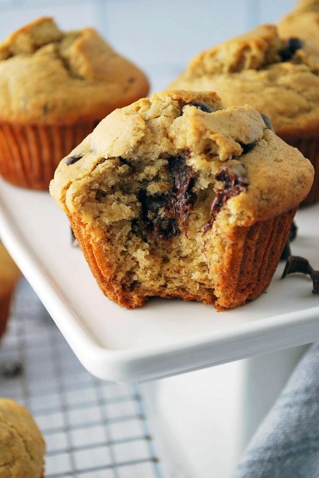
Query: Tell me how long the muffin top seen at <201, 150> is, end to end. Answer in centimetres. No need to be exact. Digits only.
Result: 7
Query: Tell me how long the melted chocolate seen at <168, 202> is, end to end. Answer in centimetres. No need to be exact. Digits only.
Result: 2
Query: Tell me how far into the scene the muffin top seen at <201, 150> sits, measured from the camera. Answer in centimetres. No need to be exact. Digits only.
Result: 27
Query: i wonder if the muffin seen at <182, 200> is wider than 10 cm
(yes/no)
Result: no
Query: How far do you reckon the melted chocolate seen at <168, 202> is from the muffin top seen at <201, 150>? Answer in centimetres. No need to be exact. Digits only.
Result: 2
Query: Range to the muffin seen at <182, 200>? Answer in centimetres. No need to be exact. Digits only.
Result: 28
